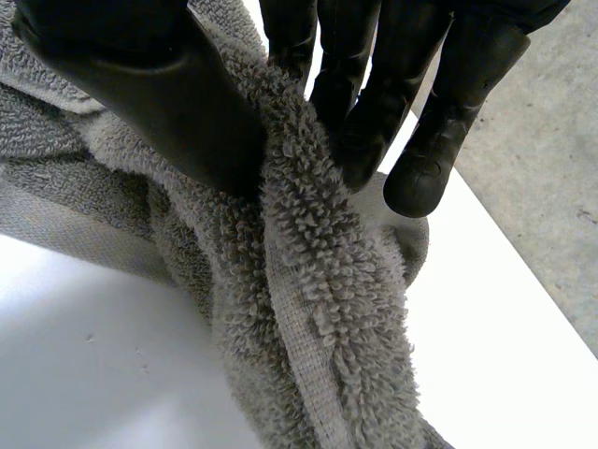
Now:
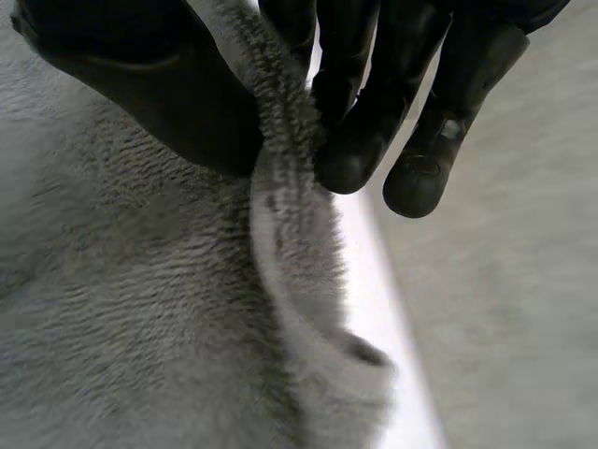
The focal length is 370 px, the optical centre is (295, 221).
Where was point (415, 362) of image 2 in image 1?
[527, 268]
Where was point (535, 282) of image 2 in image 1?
out of view
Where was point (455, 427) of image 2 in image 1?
[595, 323]
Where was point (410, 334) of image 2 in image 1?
[512, 242]
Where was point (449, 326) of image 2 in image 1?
[554, 219]
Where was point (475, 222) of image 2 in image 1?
[548, 102]
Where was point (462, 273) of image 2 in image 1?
[551, 159]
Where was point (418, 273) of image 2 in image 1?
[501, 178]
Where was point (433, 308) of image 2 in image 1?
[529, 207]
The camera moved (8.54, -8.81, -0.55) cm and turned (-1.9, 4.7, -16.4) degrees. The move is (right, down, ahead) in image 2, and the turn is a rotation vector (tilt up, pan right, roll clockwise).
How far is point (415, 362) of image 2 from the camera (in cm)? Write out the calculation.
In image 1: (527, 268)
Lens distortion: small
With the camera's turn undone = (527, 268) rotated by (1.9, -4.7, 16.4) degrees = (466, 310)
Disparity in y = 310 - 362 = -52 px
Pixels from centre = 310 - 221 = 89 px
Depth = (focal length · move down - pixels from centre · move ahead) / disparity = (370 · (-8.81) - 89 · (-0.55)) / (-52) = (-3259.7 - (-48.95)) / (-52) = -3210.75 / (-52) = 61.7 cm
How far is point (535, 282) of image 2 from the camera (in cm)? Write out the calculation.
In image 1: out of view, so can't triangulate
Depth ≈ 52.4 cm
